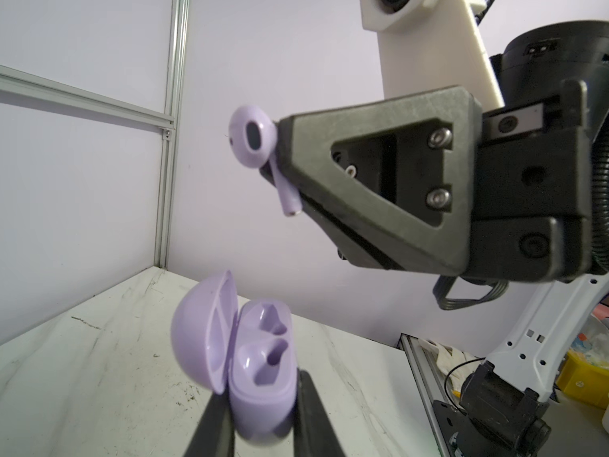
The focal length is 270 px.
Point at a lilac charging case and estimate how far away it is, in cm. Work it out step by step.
Location: (234, 349)
Endpoints: (191, 288), (293, 404)
Size in pixels = √((293 - 191)² + (404 - 288)²) = 154 px
Physical size ≈ 4.7 cm
Depth = focal length · physical size / size in pixels = 270 · 4.7 / 154 = 8.2 cm
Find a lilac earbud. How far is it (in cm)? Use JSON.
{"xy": [252, 129], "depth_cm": 6.9}
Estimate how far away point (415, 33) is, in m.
0.128
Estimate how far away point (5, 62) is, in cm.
38.0
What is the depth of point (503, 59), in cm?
16.0
